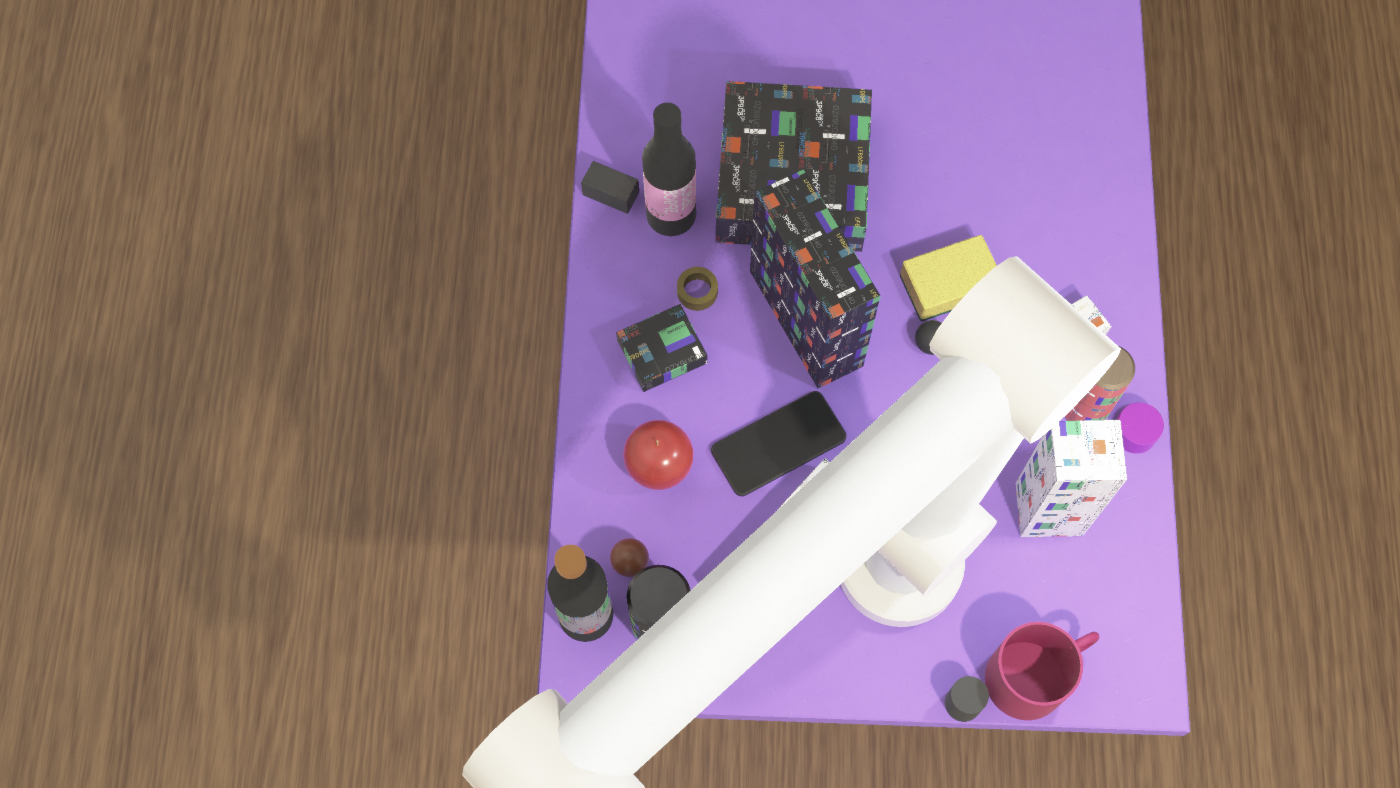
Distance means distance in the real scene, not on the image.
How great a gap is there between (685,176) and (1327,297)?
1577 millimetres

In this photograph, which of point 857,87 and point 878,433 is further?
point 857,87

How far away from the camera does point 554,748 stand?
4.420ft

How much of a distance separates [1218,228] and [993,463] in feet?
5.631

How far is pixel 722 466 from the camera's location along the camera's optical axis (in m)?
1.857

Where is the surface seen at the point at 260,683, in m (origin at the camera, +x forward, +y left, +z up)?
(2.700, 0.717, -0.472)

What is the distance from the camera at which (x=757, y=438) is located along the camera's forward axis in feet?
6.131

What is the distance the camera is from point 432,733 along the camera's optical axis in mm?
2671

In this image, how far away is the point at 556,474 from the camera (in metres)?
1.863

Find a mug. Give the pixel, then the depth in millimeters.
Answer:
(1035, 669), 1779 millimeters

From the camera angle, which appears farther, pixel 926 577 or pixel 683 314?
pixel 683 314

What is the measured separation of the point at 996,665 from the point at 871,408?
0.339 m

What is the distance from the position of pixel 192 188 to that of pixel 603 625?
1.628 metres

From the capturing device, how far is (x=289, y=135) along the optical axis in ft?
10.042

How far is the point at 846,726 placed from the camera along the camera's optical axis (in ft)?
8.770

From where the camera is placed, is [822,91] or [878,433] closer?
[878,433]

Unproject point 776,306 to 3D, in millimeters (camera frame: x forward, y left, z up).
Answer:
(1905, -88, 101)

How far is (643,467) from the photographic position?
1.801 metres
